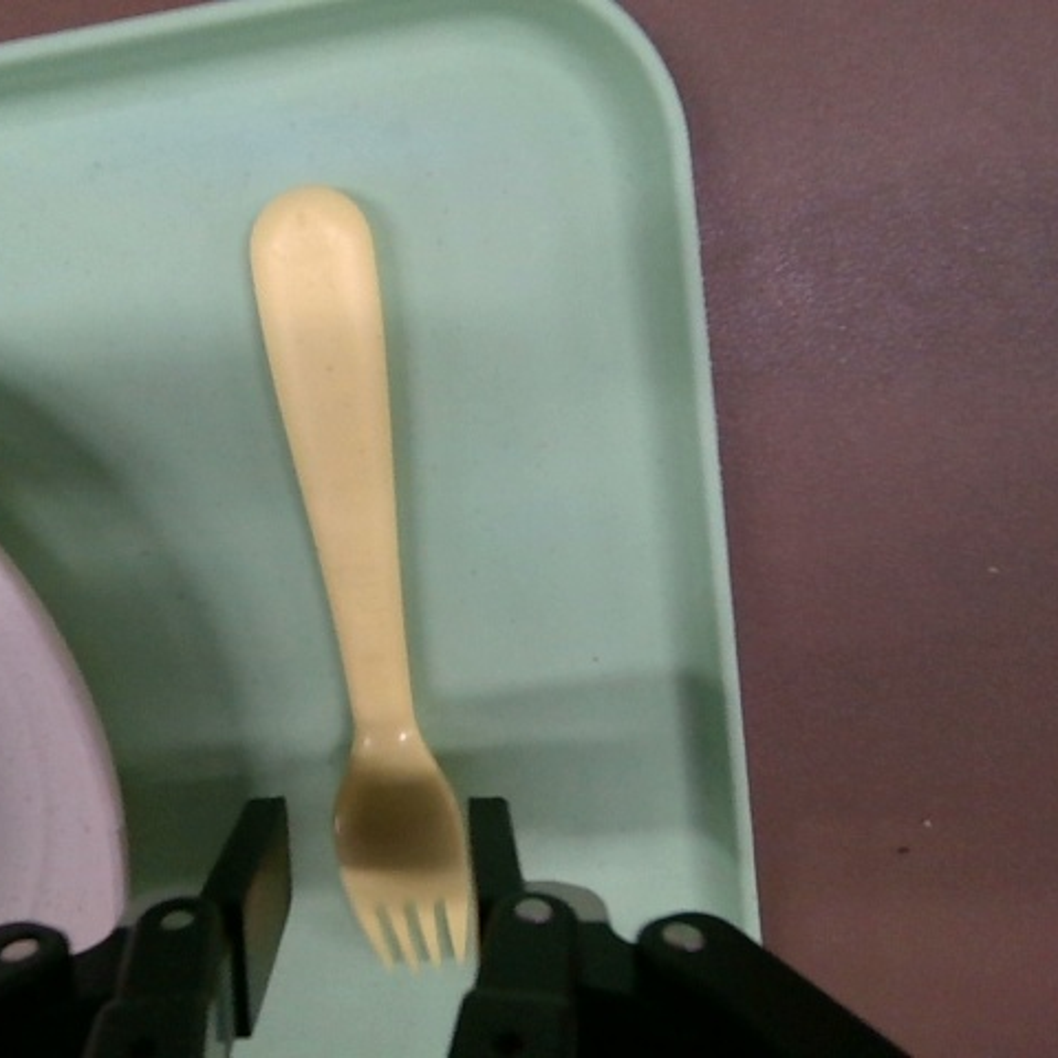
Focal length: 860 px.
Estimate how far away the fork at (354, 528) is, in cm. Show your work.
Physical size ≈ 15.1 cm
Edge pixels: (304, 187), (419, 964)
Size in the image = √((419 - 304)² + (964 - 187)²) = 785 px
Distance = focal length · physical size / size in the image = 860 · 15.1 / 785 = 16.5 cm
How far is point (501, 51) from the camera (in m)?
0.143
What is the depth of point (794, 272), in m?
0.152
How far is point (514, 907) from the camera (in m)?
0.118
